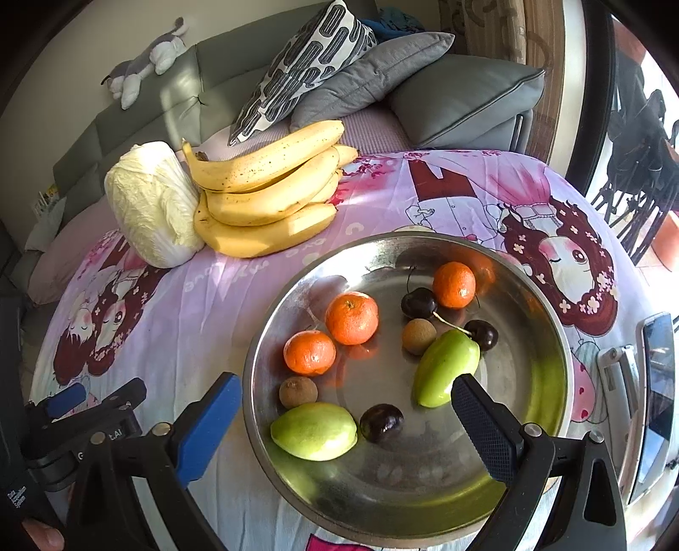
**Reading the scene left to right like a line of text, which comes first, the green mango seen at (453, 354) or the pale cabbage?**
the pale cabbage

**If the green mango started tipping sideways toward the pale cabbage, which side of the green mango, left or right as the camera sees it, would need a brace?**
left

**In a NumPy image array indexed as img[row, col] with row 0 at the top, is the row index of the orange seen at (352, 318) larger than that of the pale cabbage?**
yes

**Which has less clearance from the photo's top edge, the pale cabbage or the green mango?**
the pale cabbage

